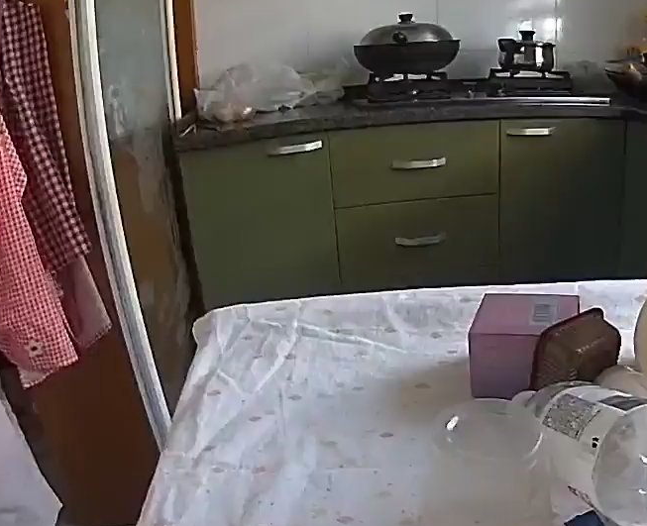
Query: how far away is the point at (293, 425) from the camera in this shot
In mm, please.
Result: Estimated at 428 millimeters.
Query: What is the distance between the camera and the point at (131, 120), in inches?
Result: Depth: 50.4 inches.
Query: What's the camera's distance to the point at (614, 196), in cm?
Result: The point at (614, 196) sits about 167.7 centimeters away.
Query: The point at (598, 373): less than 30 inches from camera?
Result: yes
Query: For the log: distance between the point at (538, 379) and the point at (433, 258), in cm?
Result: I get 134.1 centimeters.
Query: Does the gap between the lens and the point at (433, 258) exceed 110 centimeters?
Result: yes
